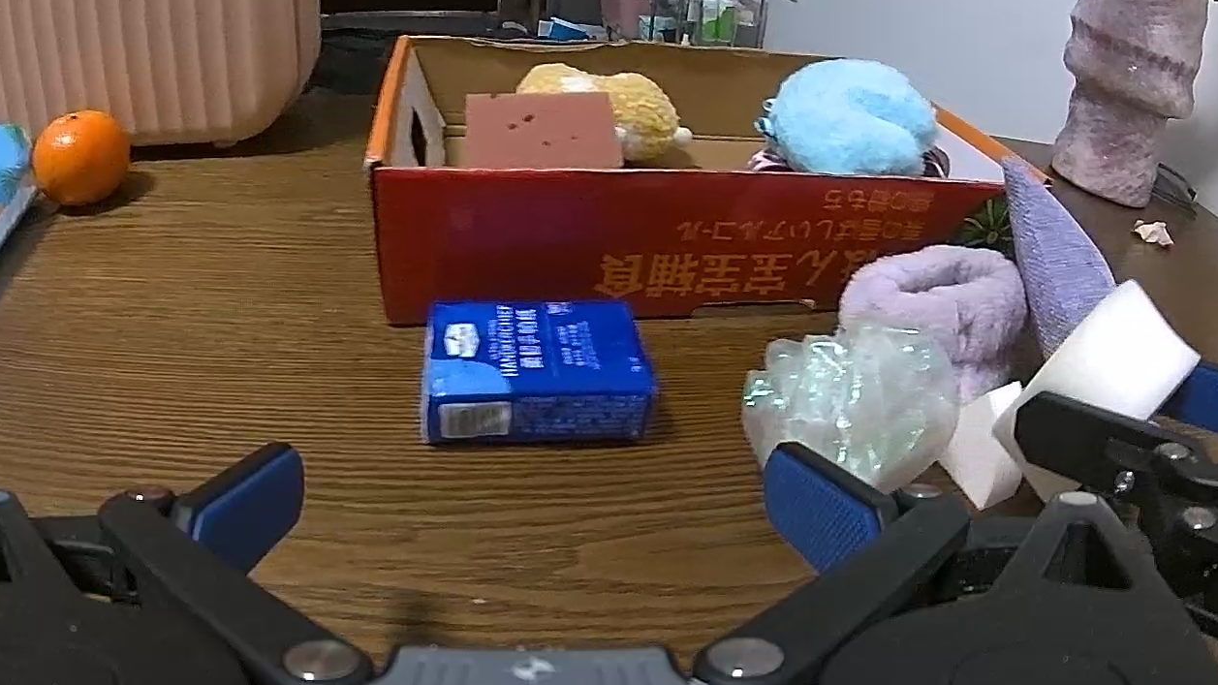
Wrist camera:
Excluding the object nearer the left edge of the view, which one remains, the fluffy lilac slipper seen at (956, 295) or the blue tissue pack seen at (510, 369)?
The fluffy lilac slipper
If some code reports x(the fluffy lilac slipper) > x(the blue tissue pack) for this photo, which way across the image, left or right, does its x-axis run?
Right
